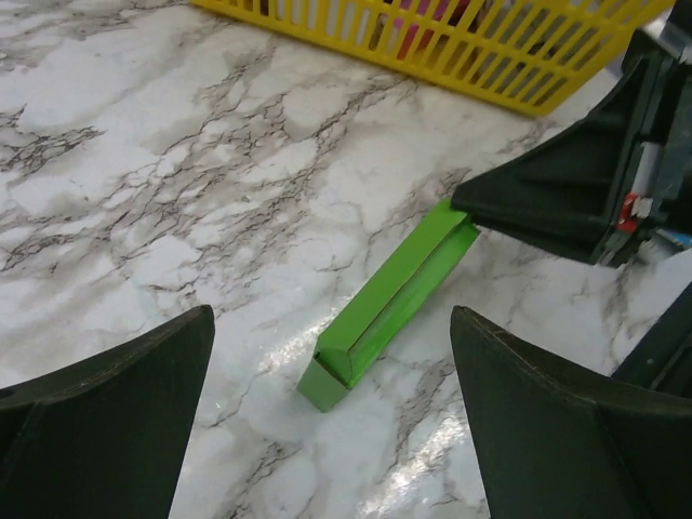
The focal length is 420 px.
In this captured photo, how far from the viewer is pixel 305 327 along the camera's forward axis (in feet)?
0.949

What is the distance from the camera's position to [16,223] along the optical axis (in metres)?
0.272

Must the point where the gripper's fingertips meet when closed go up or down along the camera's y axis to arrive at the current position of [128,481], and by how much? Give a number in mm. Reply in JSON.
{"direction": "down", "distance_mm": 29}

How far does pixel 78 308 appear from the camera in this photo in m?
0.259

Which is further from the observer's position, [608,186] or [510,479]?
[608,186]

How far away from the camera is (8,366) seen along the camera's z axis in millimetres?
237

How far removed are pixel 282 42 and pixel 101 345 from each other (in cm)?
31.6

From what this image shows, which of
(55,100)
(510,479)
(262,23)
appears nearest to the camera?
(510,479)

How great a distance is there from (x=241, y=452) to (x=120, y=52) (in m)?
0.335

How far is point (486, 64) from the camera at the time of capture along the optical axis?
39.6cm

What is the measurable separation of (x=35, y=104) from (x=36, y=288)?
5.93 inches

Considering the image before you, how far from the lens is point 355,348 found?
197 millimetres

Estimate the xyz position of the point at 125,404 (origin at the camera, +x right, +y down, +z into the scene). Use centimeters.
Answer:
(-4.9, 3.1, 9.1)

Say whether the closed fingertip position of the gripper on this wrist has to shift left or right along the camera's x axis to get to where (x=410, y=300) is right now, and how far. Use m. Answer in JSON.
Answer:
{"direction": "right", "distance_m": 0.039}

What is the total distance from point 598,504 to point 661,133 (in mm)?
212

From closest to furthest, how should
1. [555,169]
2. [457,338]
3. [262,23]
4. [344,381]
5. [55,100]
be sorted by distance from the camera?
1. [457,338]
2. [344,381]
3. [555,169]
4. [55,100]
5. [262,23]

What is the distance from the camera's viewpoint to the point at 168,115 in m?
0.337

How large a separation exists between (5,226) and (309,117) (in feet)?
0.780

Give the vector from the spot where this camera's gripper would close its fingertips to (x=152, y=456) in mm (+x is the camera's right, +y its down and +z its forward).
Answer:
(-42, 29, -46)

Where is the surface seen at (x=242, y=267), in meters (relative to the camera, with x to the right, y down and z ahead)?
(-0.074, 0.002, 0.297)

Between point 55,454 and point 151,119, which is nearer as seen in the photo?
point 55,454

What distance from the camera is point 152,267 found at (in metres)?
0.281

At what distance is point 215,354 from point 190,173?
140 mm

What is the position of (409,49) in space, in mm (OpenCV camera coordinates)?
(56, -200, 390)

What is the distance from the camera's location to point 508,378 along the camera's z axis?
0.317 ft

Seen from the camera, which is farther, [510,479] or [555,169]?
[555,169]

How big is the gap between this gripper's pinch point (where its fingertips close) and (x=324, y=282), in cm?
15.9
